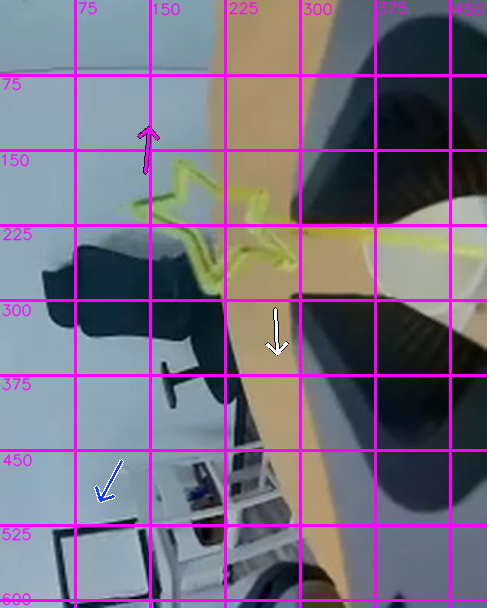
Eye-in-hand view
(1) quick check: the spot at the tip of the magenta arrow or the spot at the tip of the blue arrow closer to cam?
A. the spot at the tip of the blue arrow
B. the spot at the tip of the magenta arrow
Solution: B
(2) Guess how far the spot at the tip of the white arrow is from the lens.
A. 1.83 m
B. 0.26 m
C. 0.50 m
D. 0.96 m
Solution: C
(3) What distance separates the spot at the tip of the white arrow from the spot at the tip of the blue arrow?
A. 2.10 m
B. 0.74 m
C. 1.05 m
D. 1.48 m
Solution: A
